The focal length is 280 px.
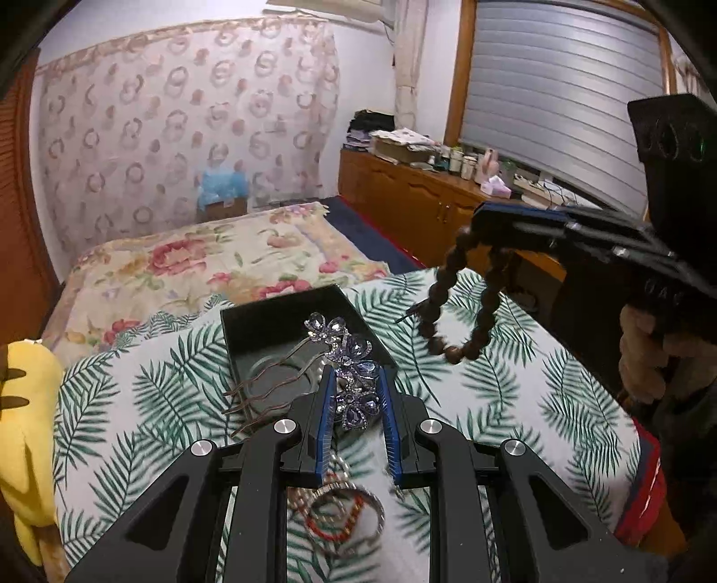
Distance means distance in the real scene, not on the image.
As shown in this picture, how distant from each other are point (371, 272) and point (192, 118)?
64.25 inches

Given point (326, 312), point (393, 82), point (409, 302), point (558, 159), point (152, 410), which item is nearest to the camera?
point (152, 410)

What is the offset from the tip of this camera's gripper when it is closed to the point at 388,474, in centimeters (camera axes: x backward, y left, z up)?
(-6.8, -2.6, -10.6)

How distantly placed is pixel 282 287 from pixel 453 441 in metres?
0.803

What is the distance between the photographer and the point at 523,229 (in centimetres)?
10.3

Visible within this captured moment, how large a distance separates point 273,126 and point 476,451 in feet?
6.997

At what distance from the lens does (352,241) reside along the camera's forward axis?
3.749 feet

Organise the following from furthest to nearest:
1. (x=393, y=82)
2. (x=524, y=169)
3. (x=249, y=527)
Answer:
(x=393, y=82) → (x=524, y=169) → (x=249, y=527)

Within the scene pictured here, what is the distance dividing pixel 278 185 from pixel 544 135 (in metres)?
1.881

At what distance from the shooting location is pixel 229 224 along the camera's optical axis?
1163 mm

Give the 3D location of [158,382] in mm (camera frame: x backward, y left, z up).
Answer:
(-229, 212, -82)

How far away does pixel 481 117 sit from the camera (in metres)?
1.419

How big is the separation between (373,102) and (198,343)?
236.0 centimetres

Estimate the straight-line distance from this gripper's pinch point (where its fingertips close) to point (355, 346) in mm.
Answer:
20

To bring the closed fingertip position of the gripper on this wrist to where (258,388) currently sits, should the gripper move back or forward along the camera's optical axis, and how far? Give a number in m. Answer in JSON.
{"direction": "forward", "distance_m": 0.114}

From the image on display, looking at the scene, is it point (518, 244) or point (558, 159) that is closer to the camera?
point (518, 244)

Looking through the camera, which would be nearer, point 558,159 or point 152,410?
point 152,410

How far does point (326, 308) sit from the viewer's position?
305 mm

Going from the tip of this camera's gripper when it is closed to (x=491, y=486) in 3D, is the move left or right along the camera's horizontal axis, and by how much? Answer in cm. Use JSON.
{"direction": "right", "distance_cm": 4.0}

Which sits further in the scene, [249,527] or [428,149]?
[428,149]

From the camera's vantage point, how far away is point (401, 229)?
69.53 inches

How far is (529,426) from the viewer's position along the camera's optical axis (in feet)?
0.784

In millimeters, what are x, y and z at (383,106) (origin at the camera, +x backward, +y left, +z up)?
(-1898, -218, 1688)

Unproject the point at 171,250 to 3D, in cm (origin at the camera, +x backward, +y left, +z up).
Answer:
(-94.6, 77.7, 22.8)

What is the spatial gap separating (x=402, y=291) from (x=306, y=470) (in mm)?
346

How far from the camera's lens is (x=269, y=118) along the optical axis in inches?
61.30

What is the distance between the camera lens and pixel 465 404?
0.855 feet
